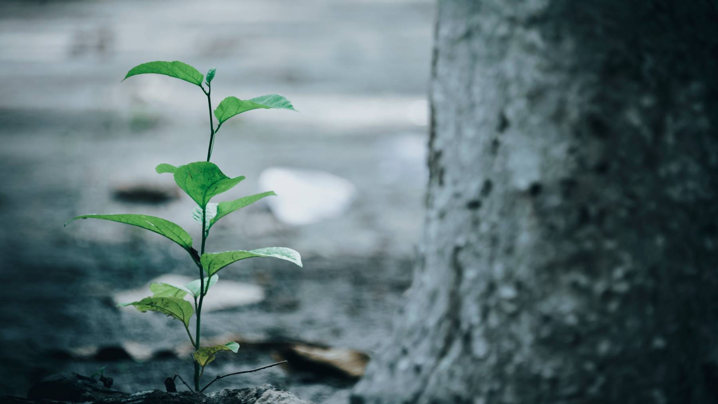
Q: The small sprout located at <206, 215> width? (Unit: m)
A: About 0.145 metres.
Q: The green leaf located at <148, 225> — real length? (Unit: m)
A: About 0.075 metres.
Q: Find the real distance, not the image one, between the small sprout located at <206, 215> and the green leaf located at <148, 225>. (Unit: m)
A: About 0.038 metres.
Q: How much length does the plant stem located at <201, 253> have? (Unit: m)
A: About 0.200 metres.
